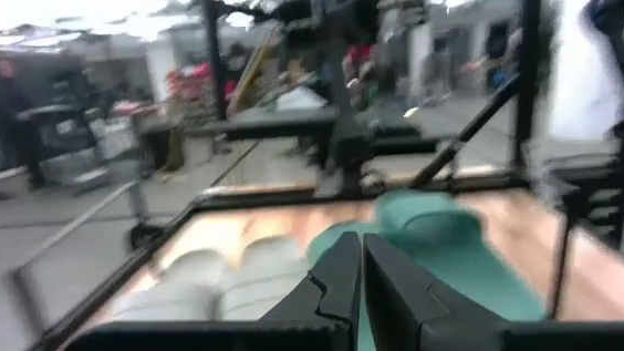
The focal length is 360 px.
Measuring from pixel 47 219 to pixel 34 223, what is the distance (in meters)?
0.09

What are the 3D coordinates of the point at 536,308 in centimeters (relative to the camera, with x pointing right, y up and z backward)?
(21.1, -12.5, -32.3)

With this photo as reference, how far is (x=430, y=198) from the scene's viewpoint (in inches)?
18.39

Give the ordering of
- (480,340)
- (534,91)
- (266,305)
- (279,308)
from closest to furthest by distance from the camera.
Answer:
1. (480,340)
2. (279,308)
3. (266,305)
4. (534,91)

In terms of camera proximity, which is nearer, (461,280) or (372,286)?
(372,286)

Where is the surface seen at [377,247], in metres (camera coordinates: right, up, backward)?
(0.017, -0.019, -0.091)

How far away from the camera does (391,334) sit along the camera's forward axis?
0.239 ft

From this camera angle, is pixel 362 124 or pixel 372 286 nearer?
pixel 372 286

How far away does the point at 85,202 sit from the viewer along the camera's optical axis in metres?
3.08

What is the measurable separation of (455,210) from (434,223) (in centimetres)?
2.8

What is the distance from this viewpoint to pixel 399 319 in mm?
66

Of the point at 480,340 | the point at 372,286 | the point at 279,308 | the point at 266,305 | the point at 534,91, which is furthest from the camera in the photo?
the point at 534,91

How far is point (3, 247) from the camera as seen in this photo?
2.50 metres

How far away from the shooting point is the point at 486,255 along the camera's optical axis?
1.281ft

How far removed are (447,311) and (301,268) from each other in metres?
0.35

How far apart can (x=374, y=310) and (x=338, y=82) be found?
673 millimetres

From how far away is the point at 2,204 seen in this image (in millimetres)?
3266

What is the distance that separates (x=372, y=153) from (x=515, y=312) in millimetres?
496

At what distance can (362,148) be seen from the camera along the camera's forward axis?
2.502 ft

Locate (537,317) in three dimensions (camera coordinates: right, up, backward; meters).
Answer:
(0.206, -0.129, -0.312)

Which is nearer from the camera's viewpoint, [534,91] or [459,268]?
[459,268]

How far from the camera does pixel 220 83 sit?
45.48 inches
